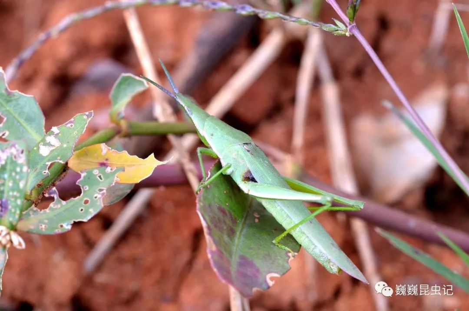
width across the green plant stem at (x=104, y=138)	2 millimeters.
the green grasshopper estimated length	51 millimeters.
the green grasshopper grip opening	6 millimeters.
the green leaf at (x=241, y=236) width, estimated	11 millimeters.
